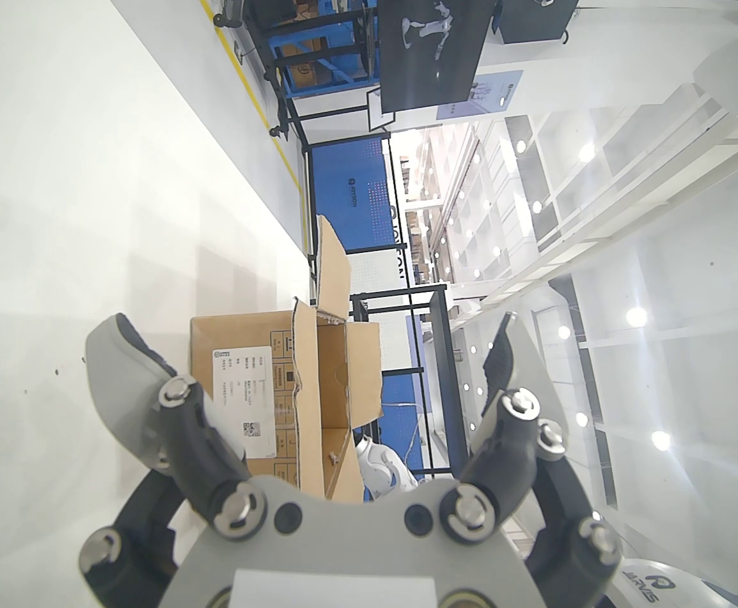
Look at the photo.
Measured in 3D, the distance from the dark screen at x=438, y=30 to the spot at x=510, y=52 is 1.29 m.
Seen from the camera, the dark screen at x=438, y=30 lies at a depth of 2.21 m.
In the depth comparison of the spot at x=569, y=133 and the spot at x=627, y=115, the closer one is the spot at x=627, y=115.
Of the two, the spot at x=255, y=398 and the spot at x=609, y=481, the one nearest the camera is the spot at x=255, y=398.
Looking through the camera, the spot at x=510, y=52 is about 2.99 m away.
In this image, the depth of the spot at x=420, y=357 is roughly 3.36 m.
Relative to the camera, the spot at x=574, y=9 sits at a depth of 2.68 m.
